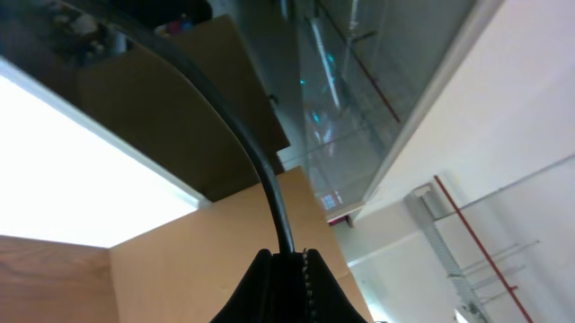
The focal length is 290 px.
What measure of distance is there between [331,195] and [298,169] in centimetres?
148.2

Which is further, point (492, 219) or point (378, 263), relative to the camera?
point (378, 263)

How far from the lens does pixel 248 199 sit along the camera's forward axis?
1052mm

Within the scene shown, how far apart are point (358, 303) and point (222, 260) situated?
0.464 meters

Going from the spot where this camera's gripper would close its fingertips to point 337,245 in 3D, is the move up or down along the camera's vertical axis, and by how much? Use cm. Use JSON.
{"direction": "down", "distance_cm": 24.2}

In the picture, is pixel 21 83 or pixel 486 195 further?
pixel 486 195

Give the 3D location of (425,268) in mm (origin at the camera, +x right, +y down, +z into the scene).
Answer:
(1397, 1103, 2990)

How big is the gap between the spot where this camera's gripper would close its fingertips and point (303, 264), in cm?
1.1

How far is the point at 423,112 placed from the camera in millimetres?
1183

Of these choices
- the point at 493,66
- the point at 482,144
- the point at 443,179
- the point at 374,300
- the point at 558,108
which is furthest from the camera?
the point at 374,300

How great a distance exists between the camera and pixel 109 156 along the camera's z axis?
2.043 ft

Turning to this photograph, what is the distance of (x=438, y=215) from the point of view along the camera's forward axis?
9.560 feet

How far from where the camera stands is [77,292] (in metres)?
0.840

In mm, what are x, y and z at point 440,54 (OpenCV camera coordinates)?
(458, -327, 880)

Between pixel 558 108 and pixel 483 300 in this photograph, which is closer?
pixel 558 108

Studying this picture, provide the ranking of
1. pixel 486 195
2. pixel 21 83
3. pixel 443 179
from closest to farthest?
pixel 21 83
pixel 486 195
pixel 443 179

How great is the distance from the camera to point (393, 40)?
99.6 cm

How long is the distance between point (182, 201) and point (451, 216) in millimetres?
2610

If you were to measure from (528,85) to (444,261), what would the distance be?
6.977 ft

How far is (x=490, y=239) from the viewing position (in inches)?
97.87

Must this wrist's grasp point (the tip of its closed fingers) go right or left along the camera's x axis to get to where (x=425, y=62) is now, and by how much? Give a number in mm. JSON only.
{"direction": "right", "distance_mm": 446}

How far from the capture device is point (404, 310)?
2898 millimetres

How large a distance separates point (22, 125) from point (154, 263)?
69.3 cm

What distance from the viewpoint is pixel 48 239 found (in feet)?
2.675

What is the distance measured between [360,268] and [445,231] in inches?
36.38

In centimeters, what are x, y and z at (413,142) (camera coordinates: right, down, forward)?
(62.4, -9.9, 146.6)

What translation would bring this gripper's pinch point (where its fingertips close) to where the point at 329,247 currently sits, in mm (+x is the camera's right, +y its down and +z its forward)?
(131, 248, 866)
